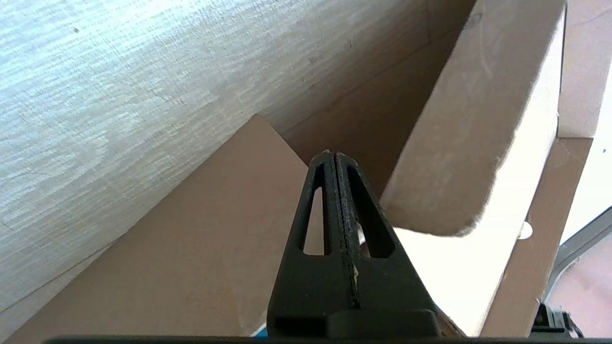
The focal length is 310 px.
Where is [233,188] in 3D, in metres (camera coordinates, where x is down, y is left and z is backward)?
(0.009, 0.050, -0.211)

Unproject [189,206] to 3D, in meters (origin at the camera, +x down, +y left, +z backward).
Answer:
(0.022, 0.085, -0.222)

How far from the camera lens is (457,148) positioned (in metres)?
0.141

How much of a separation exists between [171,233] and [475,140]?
0.654 feet

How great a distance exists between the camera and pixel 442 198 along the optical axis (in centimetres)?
13.3

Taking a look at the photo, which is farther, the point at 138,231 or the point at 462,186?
the point at 138,231

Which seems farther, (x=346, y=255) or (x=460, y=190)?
(x=460, y=190)

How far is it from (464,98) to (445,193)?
52mm

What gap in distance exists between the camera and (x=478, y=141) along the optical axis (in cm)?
13.9

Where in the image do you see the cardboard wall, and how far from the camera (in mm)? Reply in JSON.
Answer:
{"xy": [191, 239], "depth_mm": 210}

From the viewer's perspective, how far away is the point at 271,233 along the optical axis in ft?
0.588

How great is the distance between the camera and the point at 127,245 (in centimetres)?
23.3

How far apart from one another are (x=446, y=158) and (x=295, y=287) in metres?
0.099

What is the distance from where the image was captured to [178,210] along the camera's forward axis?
8.88 inches

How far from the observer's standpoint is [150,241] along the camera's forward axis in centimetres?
22.8

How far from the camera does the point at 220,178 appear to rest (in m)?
0.221

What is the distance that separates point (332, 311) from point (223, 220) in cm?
14.5
